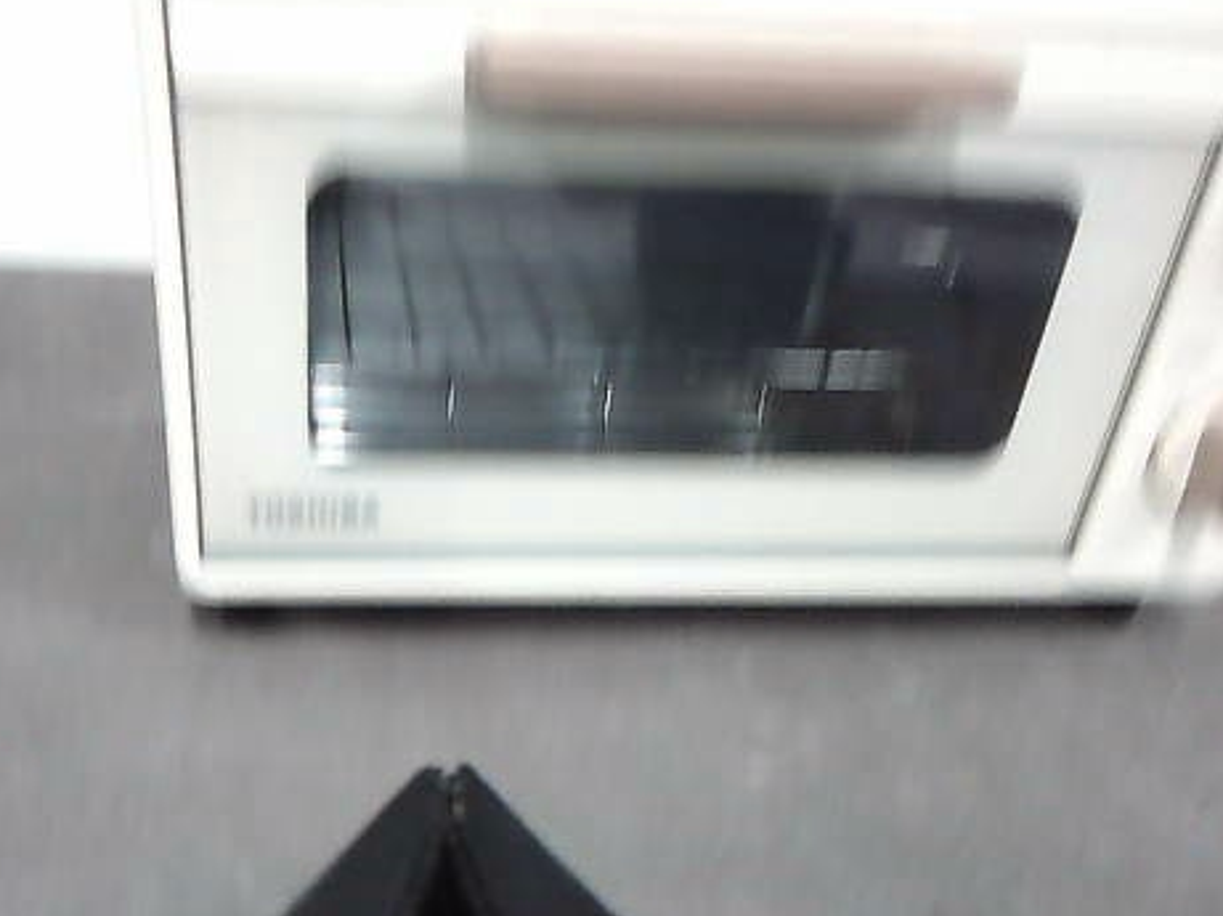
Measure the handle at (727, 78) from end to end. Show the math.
Real size ≈ 14.8 cm
Opposite edges: (465, 71), (1016, 86)
Apparent size = √((1016 - 465)² + (86 - 71)²) = 551 px
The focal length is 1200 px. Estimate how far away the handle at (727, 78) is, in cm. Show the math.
Distance from the camera = focal length × real size / apparent size = 1200 × 14.8 / 551 = 32.2 cm
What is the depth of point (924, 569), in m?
0.41
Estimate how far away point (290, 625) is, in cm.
42.6
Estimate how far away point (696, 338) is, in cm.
36.3
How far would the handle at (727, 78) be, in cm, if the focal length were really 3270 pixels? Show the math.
Distance from the camera = focal length × real size / apparent size = 3270 × 14.8 / 551 = 87.8 cm
